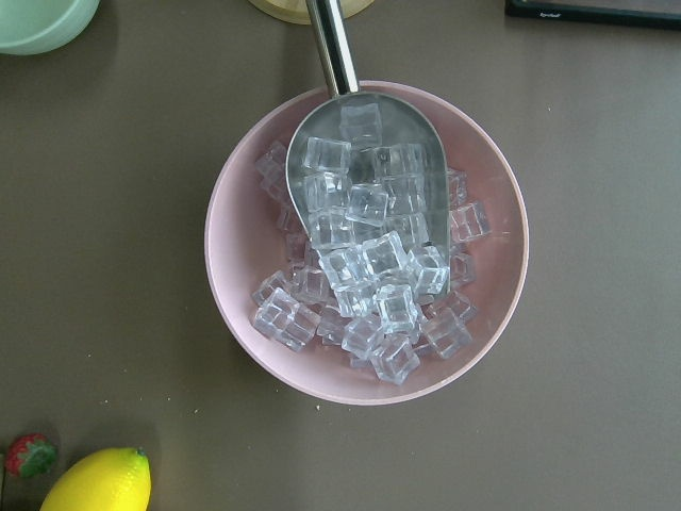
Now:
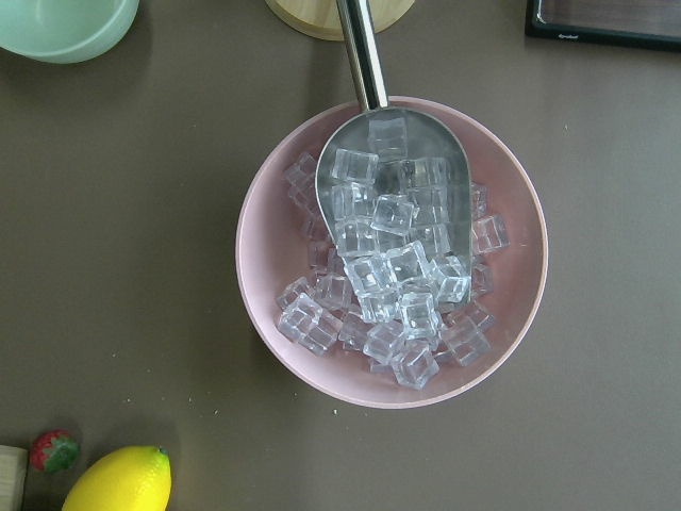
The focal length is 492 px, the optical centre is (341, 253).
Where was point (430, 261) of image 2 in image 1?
[407, 252]
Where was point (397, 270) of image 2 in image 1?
[373, 262]
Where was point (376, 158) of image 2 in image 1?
[349, 145]
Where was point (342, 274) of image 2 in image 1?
[317, 267]
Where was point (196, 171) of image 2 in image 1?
[168, 164]
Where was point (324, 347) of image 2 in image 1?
[302, 343]
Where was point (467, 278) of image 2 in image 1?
[446, 268]
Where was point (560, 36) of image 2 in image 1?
[541, 15]
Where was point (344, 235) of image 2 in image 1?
[318, 227]
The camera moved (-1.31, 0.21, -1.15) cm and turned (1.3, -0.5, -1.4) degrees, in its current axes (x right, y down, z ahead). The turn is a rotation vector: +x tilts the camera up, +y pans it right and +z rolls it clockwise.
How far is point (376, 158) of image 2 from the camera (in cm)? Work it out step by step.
Match in image 1: (349, 145)
Lens distortion: small
Corrected for the turn = (349, 145) rotated by (-1.3, 0.5, 1.4) degrees = (356, 157)
Disparity in x = 356 - 376 = -20 px
Pixels from centre = 356 - 341 = 15 px
Depth = (focal length * move right - pixels from centre * move ahead) / disparity = (492 * (-1.31) - 15 * (-1.15)) / (-20) = (-644.52 - (-17.25)) / (-20) = -627.27 / (-20) = 31.4 cm
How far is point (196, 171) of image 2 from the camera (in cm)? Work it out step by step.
Match in image 1: (168, 164)
Lens distortion: small
Corrected for the turn = (168, 164) rotated by (-1.3, 0.5, 1.4) degrees = (176, 172)
Disparity in x = 176 - 196 = -20 px
Pixels from centre = 176 - 341 = -165 px
Depth = (focal length * move right - pixels from centre * move ahead) / disparity = (492 * (-1.31) - (-165) * (-1.15)) / (-20) = (-644.52 - 189.75) / (-20) = -834.27 / (-20) = 41.7 cm
